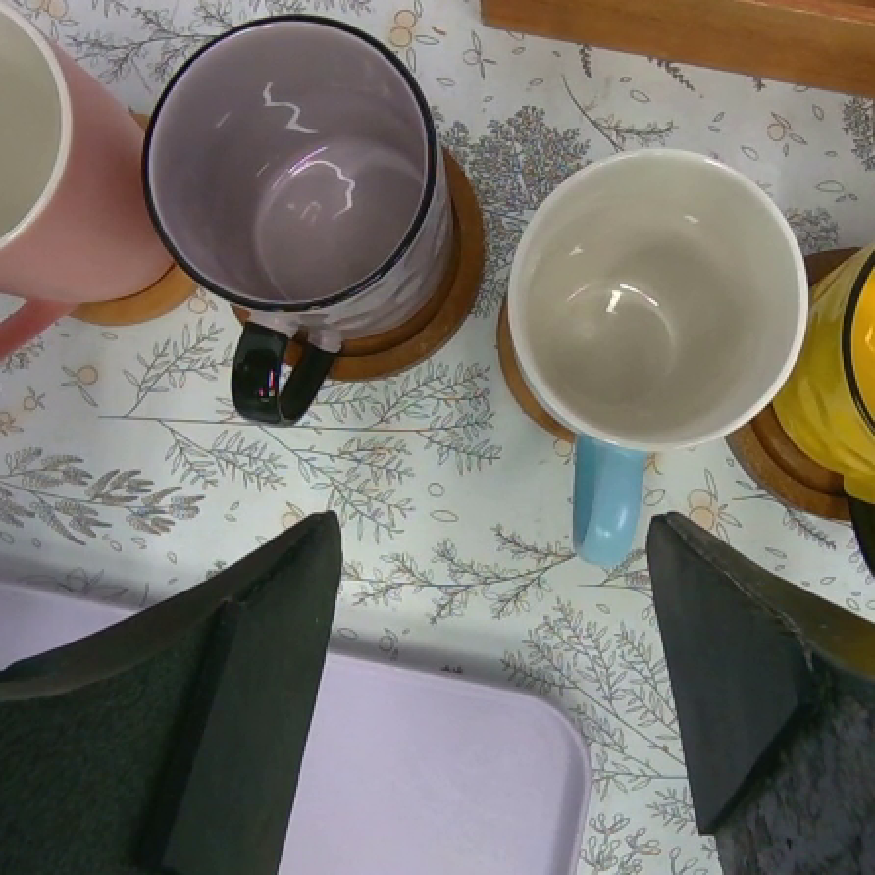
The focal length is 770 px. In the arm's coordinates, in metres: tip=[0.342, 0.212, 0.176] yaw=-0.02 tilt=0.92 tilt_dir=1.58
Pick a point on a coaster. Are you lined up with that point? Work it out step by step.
Coaster: pixel (785, 471)
Where the gripper would land if lowered vertically: (514, 502)
Error right in the image ≈ 0.108 m
Error up in the image ≈ 0.013 m
Image right, in the arm's axes = (cos(yaw), sin(yaw)) = (cos(-0.02), sin(-0.02)) = (1.000, -0.020)
Image up, in the arm's axes = (-sin(yaw), cos(yaw)) = (0.020, 1.000)
Move = error right * image right + error up * image up = 0.108 * (1.000, -0.020) + 0.013 * (0.020, 1.000) = (0.108, 0.011) m
Goal = tip + move = (0.342, 0.212) + (0.108, 0.011) = (0.450, 0.223) m
Length of the move = sqrt(0.108^2 + 0.011^2) = 0.109 m
Lined up (within 0.02 m)? 0.109 >= 0.02, so no
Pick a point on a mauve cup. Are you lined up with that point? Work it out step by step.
Mauve cup: pixel (297, 183)
Where the gripper would land if lowered vertically: (514, 502)
Error right in the image ≈ -0.086 m
Error up in the image ≈ 0.126 m
Image right, in the arm's axes = (cos(yaw), sin(yaw)) = (cos(-0.02), sin(-0.02)) = (1.000, -0.020)
Image up, in the arm's axes = (-sin(yaw), cos(yaw)) = (0.020, 1.000)
Move = error right * image right + error up * image up = -0.086 * (1.000, -0.020) + 0.126 * (0.020, 1.000) = (-0.083, 0.128) m
Goal = tip + move = (0.342, 0.212) + (-0.083, 0.128) = (0.259, 0.340) m
Length of the move = sqrt((-0.083)^2 + 0.128^2) = 0.153 m
Lined up (within 0.02 m)? 0.153 >= 0.02, so no
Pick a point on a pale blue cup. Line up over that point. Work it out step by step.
Pale blue cup: pixel (658, 289)
Where the gripper would land if lowered vertically: (514, 502)
Error right in the image ≈ 0.055 m
Error up in the image ≈ 0.083 m
Image right, in the arm's axes = (cos(yaw), sin(yaw)) = (cos(-0.02), sin(-0.02)) = (1.000, -0.020)
Image up, in the arm's axes = (-sin(yaw), cos(yaw)) = (0.020, 1.000)
Move = error right * image right + error up * image up = 0.055 * (1.000, -0.020) + 0.083 * (0.020, 1.000) = (0.057, 0.082) m
Goal = tip + move = (0.342, 0.212) + (0.057, 0.082) = (0.399, 0.294) m
Length of the move = sqrt(0.057^2 + 0.082^2) = 0.100 m
Lined up before the move (within 0.02 m)? 0.100 >= 0.02, so no
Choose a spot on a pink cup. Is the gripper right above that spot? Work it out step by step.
Pink cup: pixel (0, 154)
Where the gripper would land if lowered vertically: (514, 502)
Error right in the image ≈ -0.174 m
Error up in the image ≈ 0.121 m
Image right, in the arm's axes = (cos(yaw), sin(yaw)) = (cos(-0.02), sin(-0.02)) = (1.000, -0.020)
Image up, in the arm's axes = (-sin(yaw), cos(yaw)) = (0.020, 1.000)
Move = error right * image right + error up * image up = -0.174 * (1.000, -0.020) + 0.121 * (0.020, 1.000) = (-0.172, 0.124) m
Goal = tip + move = (0.342, 0.212) + (-0.172, 0.124) = (0.170, 0.336) m
Length of the move = sqrt((-0.172)^2 + 0.124^2) = 0.212 m
Lined up (within 0.02 m)? 0.212 >= 0.02, so no
